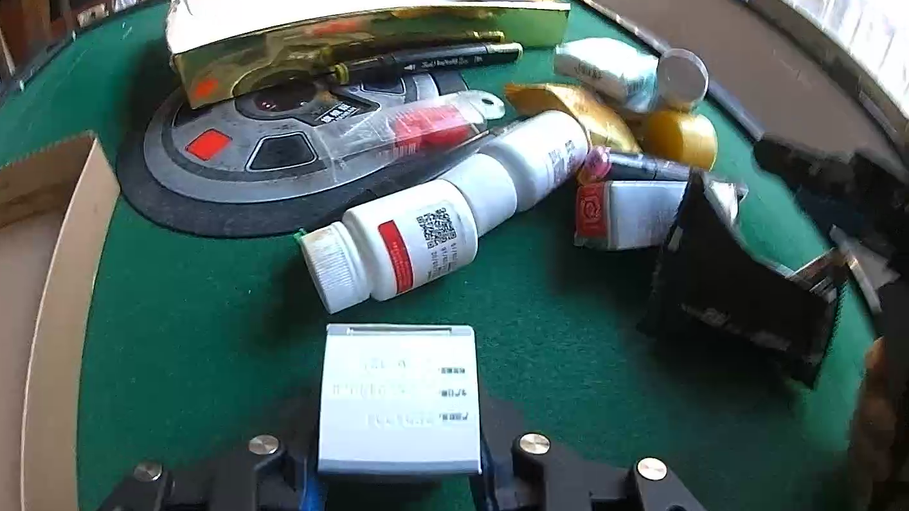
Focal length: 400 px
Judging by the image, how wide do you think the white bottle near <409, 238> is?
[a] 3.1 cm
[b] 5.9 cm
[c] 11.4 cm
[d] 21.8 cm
[a] 3.1 cm
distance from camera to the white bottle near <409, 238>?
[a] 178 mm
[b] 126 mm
[b] 126 mm
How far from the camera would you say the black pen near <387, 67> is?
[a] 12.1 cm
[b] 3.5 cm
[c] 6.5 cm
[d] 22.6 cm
[d] 22.6 cm
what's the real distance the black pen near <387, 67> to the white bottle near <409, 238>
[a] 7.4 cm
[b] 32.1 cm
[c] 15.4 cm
[c] 15.4 cm
